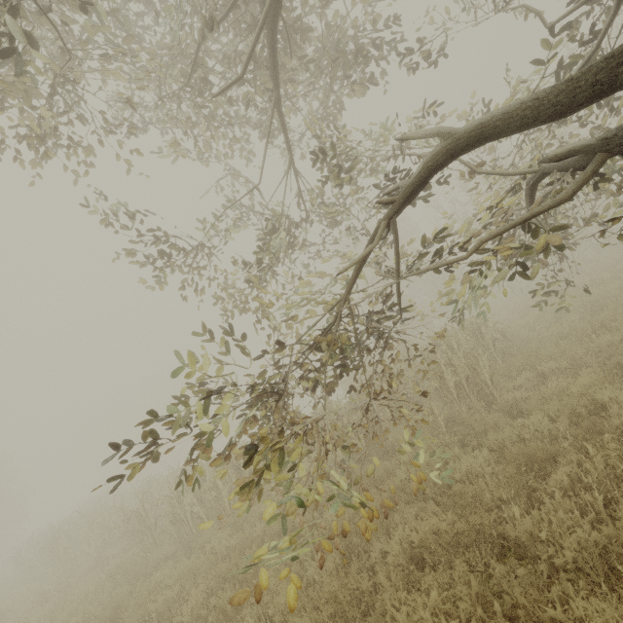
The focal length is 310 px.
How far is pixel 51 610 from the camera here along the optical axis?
29.2 feet

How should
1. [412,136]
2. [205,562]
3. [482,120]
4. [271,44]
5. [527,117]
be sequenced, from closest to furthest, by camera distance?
[527,117]
[482,120]
[412,136]
[271,44]
[205,562]

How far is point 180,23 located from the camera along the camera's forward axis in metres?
3.87

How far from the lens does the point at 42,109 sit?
12.3ft

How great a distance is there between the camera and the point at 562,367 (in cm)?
662

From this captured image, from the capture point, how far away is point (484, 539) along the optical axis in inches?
150

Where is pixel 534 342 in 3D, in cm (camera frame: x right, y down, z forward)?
(673, 92, 939)

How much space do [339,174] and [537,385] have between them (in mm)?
6188

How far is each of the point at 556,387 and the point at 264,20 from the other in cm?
765

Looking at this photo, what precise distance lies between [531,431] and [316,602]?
4128mm

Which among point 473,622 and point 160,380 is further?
point 160,380

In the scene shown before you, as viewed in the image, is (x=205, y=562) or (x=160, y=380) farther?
(x=160, y=380)

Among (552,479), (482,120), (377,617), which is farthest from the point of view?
(552,479)

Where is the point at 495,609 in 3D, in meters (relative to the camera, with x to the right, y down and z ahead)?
(1.68, 2.72, 2.84)

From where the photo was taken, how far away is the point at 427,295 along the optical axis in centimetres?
2778

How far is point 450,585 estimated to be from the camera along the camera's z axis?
11.5 ft

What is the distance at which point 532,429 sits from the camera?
16.9 ft

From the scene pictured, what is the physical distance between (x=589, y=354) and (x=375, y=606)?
21.1ft

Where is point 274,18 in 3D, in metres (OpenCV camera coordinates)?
(-0.51, -4.02, 4.28)

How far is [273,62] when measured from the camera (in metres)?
4.73

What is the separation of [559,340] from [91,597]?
13.6 m

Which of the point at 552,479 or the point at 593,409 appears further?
the point at 593,409
